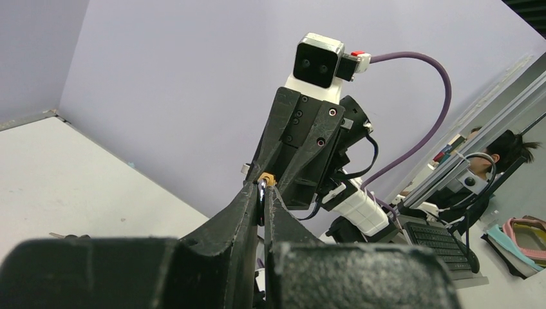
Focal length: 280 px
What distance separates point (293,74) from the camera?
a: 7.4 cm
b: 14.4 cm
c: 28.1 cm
c: 28.1 cm
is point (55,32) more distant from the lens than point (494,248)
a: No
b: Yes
a: No
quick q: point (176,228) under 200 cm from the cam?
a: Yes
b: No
a: Yes
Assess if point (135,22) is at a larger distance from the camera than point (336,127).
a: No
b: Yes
b: Yes
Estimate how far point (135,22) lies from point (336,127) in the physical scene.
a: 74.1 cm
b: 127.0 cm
a: 74.1 cm
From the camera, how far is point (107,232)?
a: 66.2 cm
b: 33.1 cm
a: 66.2 cm
